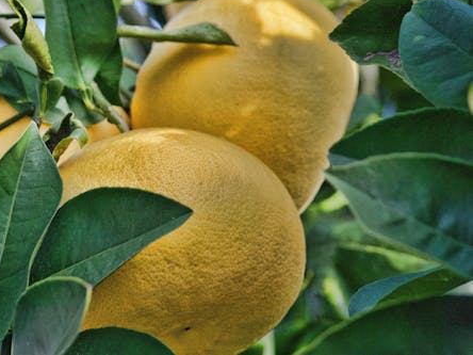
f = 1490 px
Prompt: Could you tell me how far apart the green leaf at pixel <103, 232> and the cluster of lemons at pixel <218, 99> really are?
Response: About 109 millimetres, straight-line.

